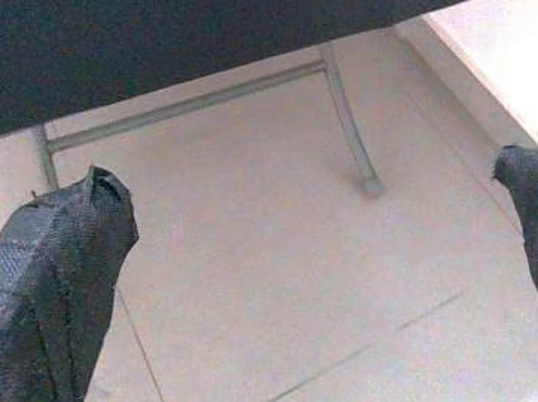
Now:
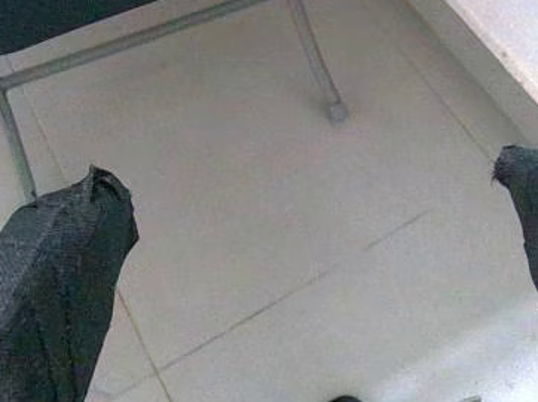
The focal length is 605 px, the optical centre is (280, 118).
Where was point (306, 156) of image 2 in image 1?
[341, 230]
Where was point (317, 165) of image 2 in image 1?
[351, 240]
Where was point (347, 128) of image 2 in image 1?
[381, 203]
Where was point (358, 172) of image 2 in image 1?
[393, 249]
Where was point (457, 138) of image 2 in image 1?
[493, 217]
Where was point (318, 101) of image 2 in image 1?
[353, 176]
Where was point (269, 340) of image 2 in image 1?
out of view
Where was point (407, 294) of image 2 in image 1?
[444, 378]
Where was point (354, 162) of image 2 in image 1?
[389, 238]
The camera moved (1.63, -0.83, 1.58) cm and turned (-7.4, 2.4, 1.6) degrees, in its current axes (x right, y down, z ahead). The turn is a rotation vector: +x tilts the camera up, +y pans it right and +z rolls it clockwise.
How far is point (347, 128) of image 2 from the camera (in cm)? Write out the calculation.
Same point in image 1: (381, 203)
Lens distortion: small
Without the rotation = (381, 203) rotated by (7.4, -2.4, -1.6) degrees = (355, 122)
Parallax in x = 355 - 347 = 8 px, too small to triangulate
Depth ~ 89.0 cm
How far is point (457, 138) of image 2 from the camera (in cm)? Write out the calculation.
Same point in image 1: (493, 217)
Lens distortion: small
Without the rotation = (493, 217) rotated by (7.4, -2.4, -1.6) degrees = (464, 132)
Parallax in x = 464 - 457 = 7 px, too small to triangulate
Depth ~ 89.4 cm
